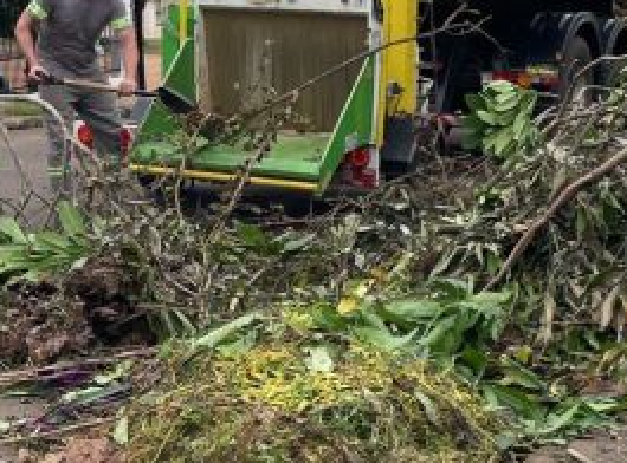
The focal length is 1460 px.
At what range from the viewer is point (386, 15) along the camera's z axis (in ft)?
27.2

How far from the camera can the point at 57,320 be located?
6.24 m

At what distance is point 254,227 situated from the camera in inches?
280

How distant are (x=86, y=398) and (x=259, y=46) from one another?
147 inches

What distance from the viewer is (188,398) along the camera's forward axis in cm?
490

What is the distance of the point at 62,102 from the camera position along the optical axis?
9149 mm

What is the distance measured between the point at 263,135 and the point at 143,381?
2.43 metres

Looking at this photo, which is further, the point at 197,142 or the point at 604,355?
the point at 197,142

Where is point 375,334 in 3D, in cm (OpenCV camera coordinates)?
(23, 38, 543)

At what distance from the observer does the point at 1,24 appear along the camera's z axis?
23969 mm

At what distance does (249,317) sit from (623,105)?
232 centimetres

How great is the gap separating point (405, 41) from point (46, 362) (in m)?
2.98

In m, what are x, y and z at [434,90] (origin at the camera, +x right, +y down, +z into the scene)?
(0.78, -0.90, 9.51)

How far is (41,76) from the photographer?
8.72 m

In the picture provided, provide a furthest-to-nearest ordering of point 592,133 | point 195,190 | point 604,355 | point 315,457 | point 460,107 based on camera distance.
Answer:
1. point 460,107
2. point 195,190
3. point 592,133
4. point 604,355
5. point 315,457

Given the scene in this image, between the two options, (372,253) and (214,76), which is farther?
(214,76)

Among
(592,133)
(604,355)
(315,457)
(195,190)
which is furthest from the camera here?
(195,190)

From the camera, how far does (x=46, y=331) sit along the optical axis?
619 centimetres

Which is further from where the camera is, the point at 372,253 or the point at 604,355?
the point at 372,253

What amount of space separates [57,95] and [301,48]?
5.28 feet

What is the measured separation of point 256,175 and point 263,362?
3.01 metres

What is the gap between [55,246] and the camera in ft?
23.7

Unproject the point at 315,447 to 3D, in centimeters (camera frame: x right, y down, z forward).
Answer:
(1, 68, 455)
